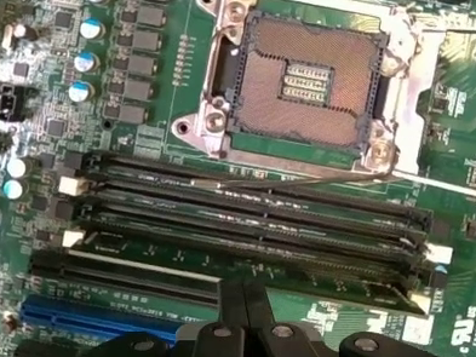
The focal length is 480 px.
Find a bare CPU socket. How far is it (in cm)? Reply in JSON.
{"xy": [302, 84], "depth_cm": 20.2}
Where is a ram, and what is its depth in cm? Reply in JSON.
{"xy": [338, 268], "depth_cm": 20.3}
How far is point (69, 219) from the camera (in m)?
0.186
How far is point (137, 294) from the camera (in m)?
0.206
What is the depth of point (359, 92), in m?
0.200
